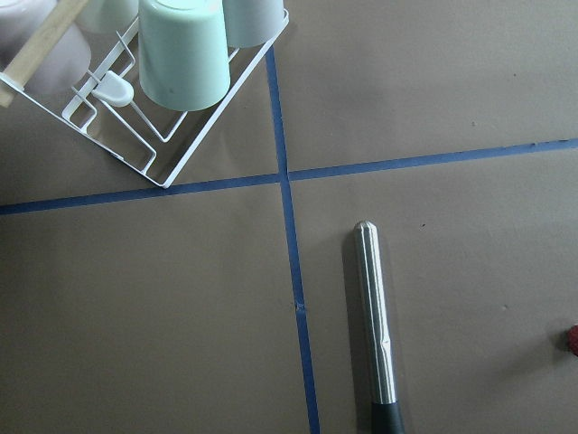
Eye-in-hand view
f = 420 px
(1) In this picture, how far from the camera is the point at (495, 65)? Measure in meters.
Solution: 0.447 meters
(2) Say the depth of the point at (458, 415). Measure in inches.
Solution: 16.1 inches
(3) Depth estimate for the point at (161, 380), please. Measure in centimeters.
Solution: 41.1 centimeters
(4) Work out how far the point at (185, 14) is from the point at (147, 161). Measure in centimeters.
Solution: 18.4 centimeters
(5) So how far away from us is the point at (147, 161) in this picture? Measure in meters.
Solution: 0.433 meters
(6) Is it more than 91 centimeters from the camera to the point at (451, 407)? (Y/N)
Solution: N
